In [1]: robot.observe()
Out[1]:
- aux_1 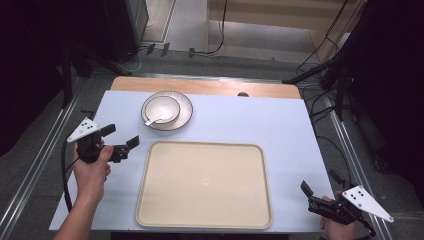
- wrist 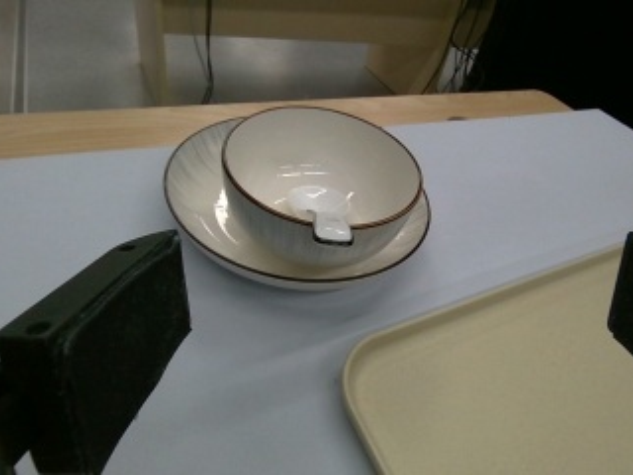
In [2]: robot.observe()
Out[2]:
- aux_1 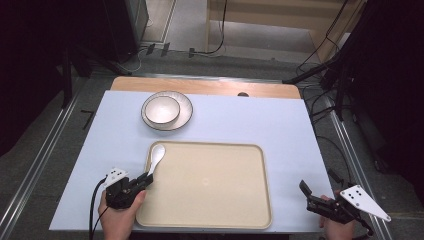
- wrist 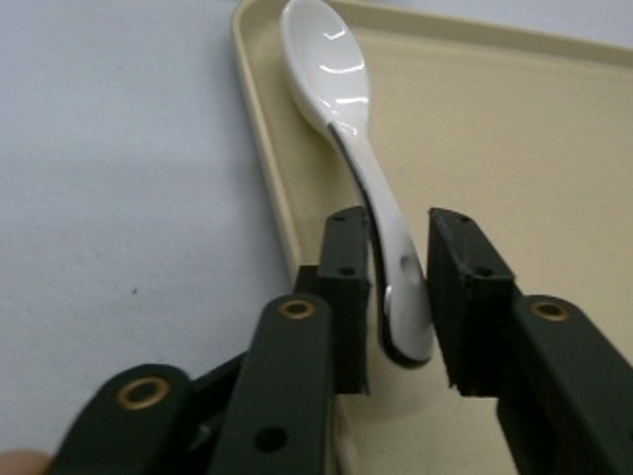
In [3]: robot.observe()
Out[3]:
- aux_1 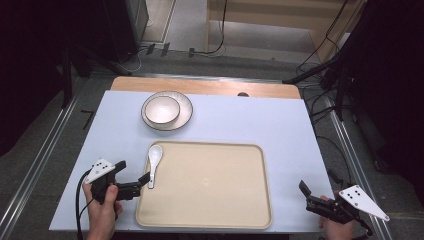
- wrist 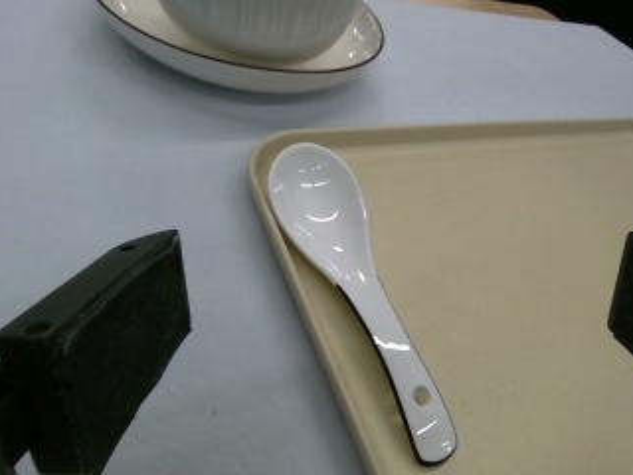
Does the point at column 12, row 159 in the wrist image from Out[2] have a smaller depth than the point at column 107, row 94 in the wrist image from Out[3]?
Yes.
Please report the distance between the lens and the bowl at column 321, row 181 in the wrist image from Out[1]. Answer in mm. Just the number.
297
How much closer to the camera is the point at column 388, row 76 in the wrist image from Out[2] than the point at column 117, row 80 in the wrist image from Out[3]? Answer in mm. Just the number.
58
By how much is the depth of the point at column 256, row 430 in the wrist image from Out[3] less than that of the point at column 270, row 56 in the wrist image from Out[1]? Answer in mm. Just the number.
1977
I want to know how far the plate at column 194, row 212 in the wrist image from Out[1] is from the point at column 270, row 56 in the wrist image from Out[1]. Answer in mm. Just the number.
2034
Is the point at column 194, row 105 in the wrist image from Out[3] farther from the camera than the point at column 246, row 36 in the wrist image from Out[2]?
Yes.
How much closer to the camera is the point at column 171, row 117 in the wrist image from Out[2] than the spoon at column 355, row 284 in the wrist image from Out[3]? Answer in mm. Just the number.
27
